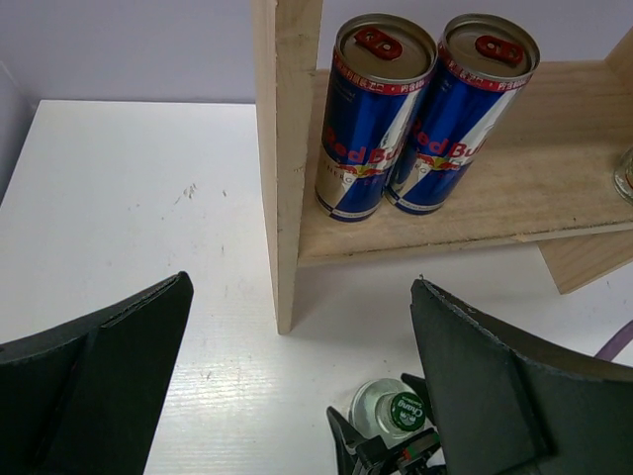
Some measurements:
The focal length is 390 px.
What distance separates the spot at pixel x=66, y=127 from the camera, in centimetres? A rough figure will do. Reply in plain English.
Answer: The distance from the camera to the spot at pixel x=66, y=127 is 58cm.
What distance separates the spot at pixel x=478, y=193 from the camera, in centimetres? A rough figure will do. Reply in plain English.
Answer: The distance from the camera to the spot at pixel x=478, y=193 is 33cm.
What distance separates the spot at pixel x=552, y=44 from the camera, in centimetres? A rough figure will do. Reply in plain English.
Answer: The distance from the camera to the spot at pixel x=552, y=44 is 57cm.
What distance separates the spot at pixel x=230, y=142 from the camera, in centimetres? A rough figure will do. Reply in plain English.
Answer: The distance from the camera to the spot at pixel x=230, y=142 is 60cm.
